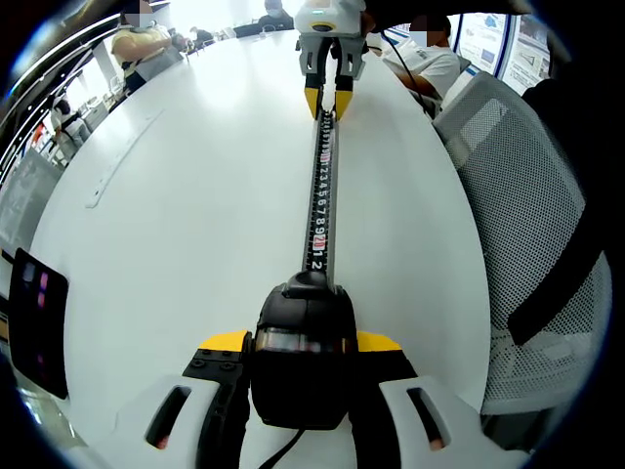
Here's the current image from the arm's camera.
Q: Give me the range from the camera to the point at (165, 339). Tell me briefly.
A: It's roughly 0.146 m from the lens.
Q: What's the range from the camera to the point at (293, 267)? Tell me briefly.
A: It's roughly 0.178 m from the lens.
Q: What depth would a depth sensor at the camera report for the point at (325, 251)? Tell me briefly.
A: It's 0.177 m away.
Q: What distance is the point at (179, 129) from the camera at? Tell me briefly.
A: Estimated at 0.295 m.
